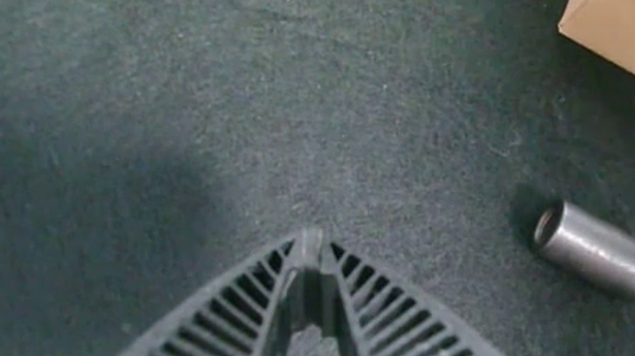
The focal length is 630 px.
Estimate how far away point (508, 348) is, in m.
0.17
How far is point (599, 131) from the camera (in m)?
0.20
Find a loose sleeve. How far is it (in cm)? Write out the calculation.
Location: (599, 252)
Edges: (585, 278), (614, 225)
Apparent span = √((614 − 585)² + (278 − 225)²) = 60 px
Actual span ≈ 1.6 cm
Distance from the camera = focal length × actual span / apparent span = 630 × 1.6 / 60 = 16.8 cm
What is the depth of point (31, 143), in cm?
15.7
